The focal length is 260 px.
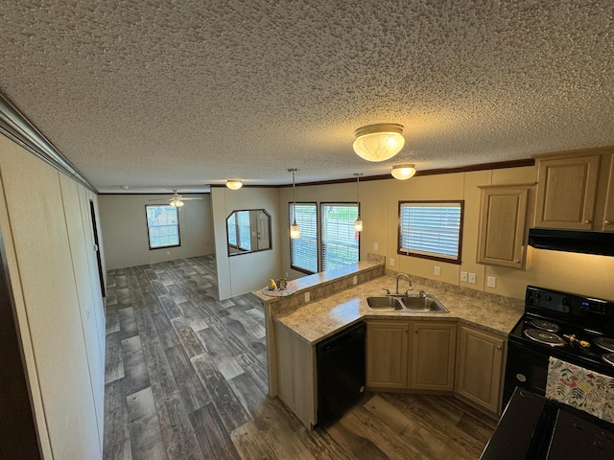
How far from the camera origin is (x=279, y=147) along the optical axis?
1.70m

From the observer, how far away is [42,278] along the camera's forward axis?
1.22m

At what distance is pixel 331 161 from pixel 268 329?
1864 millimetres

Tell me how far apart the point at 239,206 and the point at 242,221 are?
2193 mm

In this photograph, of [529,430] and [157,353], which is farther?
[157,353]

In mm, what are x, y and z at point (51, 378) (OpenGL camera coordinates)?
(-1089, -632, -1092)

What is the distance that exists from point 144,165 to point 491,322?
3.65 m

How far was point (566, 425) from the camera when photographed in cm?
94

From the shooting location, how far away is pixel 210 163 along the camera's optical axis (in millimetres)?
2371

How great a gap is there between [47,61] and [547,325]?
3582mm

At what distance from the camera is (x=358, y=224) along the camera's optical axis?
12.2ft

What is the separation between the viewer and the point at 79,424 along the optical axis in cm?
147

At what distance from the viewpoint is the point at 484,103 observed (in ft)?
3.23

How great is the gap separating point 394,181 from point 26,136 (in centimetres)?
365

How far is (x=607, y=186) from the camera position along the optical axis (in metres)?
1.91

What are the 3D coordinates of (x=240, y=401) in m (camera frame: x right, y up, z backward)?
(-0.72, -1.86, -2.78)

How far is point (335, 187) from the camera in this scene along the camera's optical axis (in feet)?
15.5

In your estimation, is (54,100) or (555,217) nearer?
(54,100)

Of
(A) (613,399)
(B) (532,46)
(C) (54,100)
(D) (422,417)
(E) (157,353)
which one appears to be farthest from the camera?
(E) (157,353)

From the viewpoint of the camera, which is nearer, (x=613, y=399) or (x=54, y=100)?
(x=54, y=100)

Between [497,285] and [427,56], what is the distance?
3078 millimetres

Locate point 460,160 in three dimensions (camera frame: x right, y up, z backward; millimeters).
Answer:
(1503, 683, -2518)

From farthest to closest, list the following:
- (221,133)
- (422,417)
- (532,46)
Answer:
(422,417), (221,133), (532,46)
